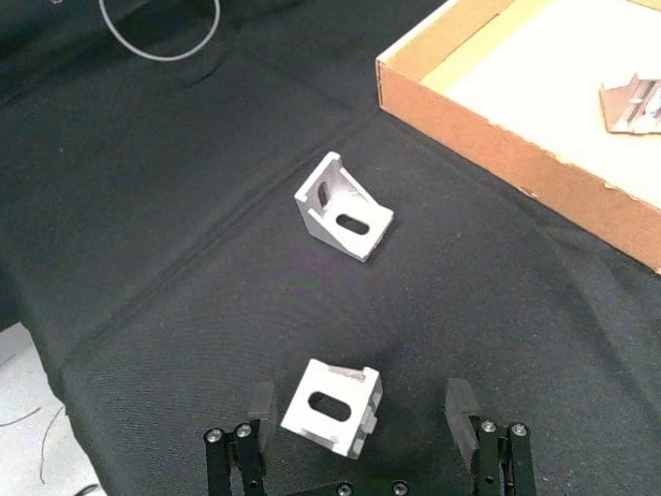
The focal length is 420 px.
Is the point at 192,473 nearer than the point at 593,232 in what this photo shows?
Yes

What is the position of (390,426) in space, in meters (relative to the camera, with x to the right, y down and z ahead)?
(0.028, 0.085, 0.200)

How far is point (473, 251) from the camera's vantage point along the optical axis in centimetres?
23.7

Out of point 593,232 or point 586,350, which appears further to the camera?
point 593,232

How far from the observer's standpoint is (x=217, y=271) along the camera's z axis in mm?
255

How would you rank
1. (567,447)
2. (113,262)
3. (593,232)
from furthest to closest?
(113,262) → (593,232) → (567,447)

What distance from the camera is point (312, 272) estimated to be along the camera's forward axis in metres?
0.245

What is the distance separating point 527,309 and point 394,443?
9.6 cm

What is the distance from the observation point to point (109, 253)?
0.894ft

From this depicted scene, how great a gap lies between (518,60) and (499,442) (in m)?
0.274

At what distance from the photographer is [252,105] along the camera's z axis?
32.0 centimetres

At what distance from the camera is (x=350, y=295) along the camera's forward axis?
23.5 centimetres

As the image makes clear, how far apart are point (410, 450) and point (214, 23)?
1.238 feet

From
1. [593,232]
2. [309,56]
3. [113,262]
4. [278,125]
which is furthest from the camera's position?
[309,56]

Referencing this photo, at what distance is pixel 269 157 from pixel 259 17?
165mm

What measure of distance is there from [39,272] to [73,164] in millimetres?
90

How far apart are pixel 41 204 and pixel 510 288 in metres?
0.319

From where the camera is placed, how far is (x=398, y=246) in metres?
0.245

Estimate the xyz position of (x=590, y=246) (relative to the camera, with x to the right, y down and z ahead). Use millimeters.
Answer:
(142, -1, 229)

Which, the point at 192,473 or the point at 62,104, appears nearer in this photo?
the point at 192,473

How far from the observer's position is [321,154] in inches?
11.32

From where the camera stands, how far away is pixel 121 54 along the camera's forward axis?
0.377 metres

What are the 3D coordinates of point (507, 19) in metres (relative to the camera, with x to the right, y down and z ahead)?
(0.137, -0.177, 0.327)
